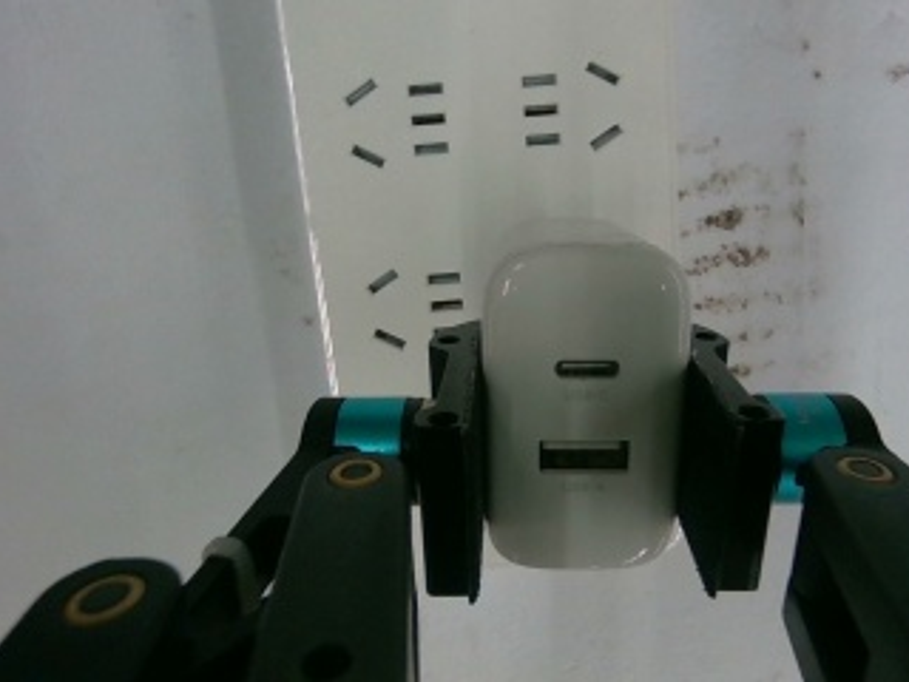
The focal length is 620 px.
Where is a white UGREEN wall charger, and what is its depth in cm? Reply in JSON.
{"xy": [586, 305], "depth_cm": 8.9}
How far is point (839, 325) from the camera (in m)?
0.179
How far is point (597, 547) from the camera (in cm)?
10.0
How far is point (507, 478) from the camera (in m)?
0.097
